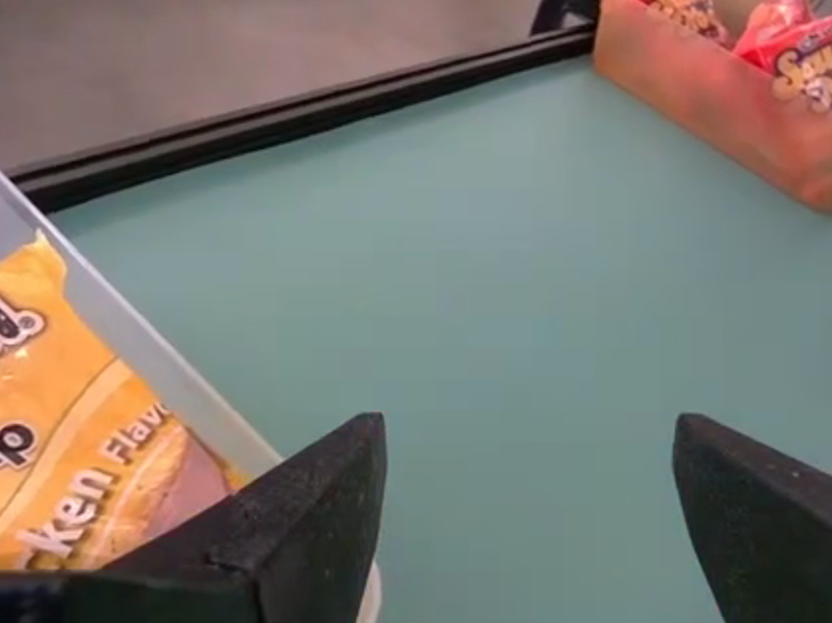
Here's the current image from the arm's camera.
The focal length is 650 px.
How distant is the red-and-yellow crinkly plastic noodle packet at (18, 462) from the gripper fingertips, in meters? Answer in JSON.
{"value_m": 0.104}
